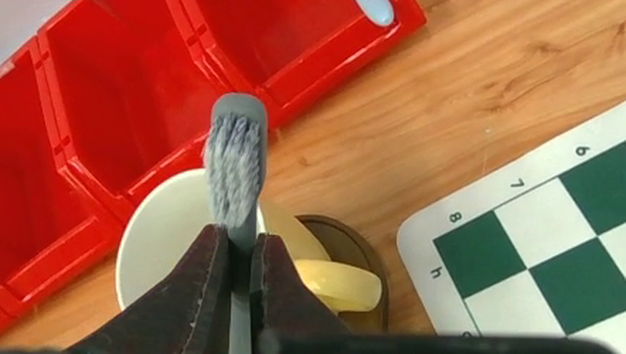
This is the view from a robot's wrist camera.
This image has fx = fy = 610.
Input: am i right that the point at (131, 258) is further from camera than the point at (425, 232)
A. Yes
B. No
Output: B
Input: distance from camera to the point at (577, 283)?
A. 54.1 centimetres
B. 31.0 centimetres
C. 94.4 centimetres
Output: B
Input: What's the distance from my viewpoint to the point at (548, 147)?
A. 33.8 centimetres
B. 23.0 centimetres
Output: A
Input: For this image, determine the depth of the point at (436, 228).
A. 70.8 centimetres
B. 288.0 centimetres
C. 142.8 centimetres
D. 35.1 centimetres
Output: D
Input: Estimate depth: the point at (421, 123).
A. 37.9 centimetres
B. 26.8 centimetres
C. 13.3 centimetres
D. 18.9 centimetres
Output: A
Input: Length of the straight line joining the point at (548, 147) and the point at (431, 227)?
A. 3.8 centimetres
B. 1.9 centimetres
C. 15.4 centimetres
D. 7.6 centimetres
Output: D
